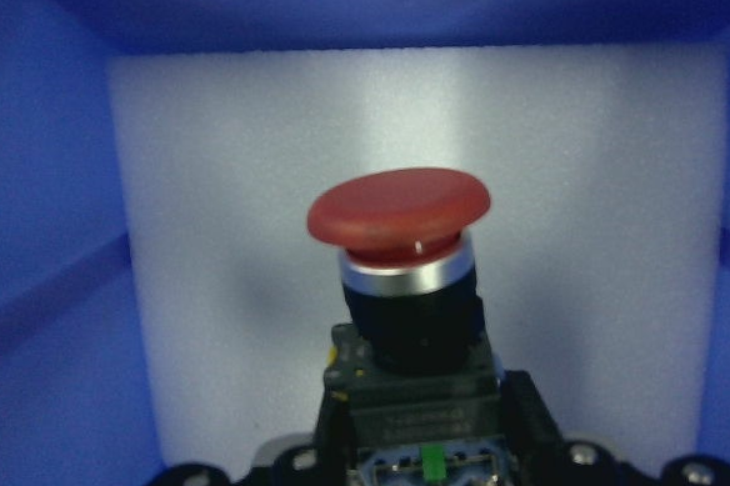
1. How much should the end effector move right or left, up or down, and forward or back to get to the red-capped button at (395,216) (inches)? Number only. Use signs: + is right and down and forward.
[-0.4, -2.3, -1.2]
